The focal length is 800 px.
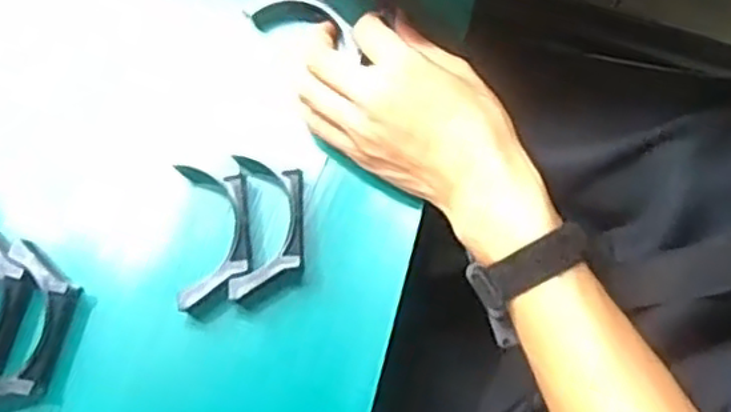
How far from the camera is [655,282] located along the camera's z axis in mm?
502

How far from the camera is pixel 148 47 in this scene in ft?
1.716

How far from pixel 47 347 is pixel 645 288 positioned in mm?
359

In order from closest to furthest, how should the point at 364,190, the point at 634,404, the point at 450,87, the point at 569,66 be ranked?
the point at 634,404
the point at 450,87
the point at 364,190
the point at 569,66

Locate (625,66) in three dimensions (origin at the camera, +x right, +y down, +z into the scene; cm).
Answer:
(18.6, -10.0, 55.8)

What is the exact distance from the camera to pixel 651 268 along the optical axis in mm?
503

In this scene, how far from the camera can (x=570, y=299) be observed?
0.405 m

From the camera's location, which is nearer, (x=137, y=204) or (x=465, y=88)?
(x=465, y=88)

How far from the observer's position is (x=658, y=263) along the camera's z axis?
0.500m

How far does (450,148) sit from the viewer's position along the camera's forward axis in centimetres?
42.1

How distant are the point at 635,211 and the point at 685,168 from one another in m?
0.041

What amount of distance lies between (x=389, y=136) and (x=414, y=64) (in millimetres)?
42

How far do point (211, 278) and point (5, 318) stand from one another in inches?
4.54

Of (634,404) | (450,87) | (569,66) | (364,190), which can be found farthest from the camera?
(569,66)

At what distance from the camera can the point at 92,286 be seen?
488mm

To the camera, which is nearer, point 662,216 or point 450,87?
point 450,87

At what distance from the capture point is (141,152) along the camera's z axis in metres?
0.518

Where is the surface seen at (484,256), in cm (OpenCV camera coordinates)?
(6.5, 2.7, 43.6)

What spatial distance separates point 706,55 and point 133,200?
88.5 centimetres

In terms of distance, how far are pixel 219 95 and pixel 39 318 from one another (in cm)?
17.1

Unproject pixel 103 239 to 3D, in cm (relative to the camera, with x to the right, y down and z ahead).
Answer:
(-16.1, 1.9, 50.1)

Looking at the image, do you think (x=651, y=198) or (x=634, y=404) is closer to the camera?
(x=634, y=404)

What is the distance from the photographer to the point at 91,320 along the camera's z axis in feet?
1.565
